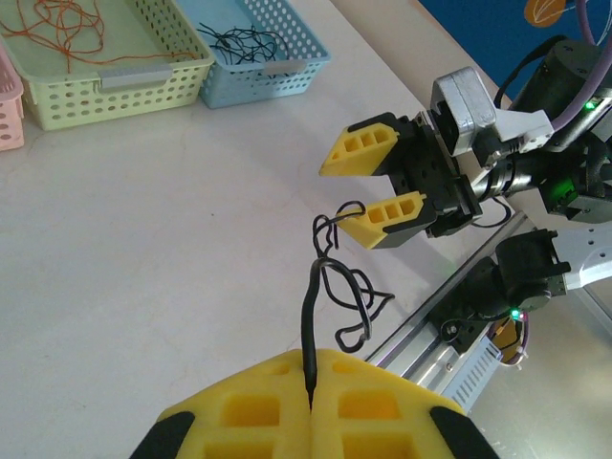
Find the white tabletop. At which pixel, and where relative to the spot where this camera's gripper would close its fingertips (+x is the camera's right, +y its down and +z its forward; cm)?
(143,239), offset (-17.5, -2.4, 30.5)

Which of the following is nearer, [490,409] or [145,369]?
[145,369]

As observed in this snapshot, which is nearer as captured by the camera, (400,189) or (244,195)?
(400,189)

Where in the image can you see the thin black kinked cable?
(307, 320)

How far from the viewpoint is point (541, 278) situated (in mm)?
437

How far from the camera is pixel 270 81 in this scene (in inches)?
21.84

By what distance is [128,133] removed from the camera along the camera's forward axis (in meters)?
0.46

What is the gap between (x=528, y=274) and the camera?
0.45 metres

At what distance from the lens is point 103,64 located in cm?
48.6

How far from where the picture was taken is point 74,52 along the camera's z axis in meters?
0.47

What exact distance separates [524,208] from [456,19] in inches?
15.94

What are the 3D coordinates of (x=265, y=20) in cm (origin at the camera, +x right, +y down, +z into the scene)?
(-7.2, -36.6, 65.6)

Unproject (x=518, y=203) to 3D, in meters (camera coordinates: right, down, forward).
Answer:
(0.442, -0.054, 0.777)

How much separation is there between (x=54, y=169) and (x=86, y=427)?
0.26 meters

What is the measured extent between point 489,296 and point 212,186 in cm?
39.1

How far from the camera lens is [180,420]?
0.06 metres

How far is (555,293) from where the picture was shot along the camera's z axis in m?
0.45

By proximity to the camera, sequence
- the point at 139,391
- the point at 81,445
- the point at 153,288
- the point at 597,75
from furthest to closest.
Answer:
1. the point at 153,288
2. the point at 139,391
3. the point at 81,445
4. the point at 597,75

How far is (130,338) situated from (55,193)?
0.561 ft
